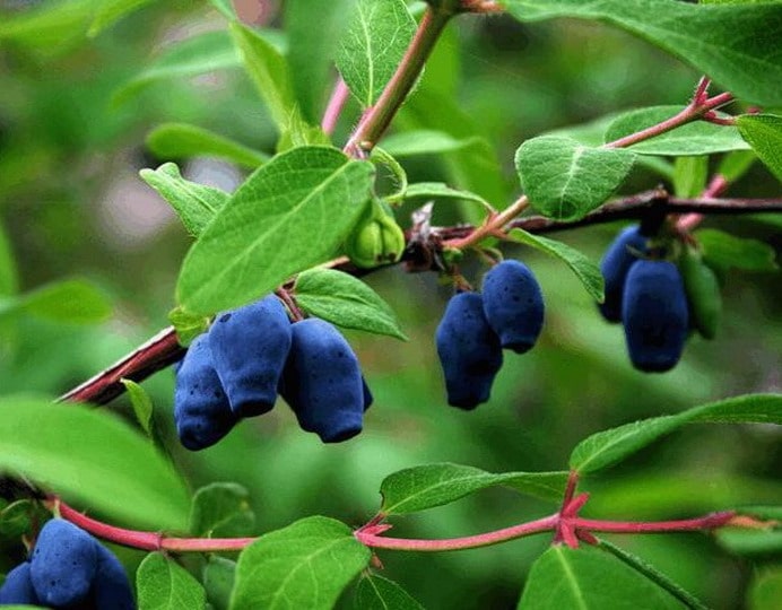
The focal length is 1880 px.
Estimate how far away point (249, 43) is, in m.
0.360
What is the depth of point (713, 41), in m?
0.265
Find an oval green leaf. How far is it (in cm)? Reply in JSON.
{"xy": [459, 486], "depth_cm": 29.7}
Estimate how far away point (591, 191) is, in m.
0.288
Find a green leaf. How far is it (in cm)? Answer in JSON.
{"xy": [276, 228], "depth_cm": 26.4}
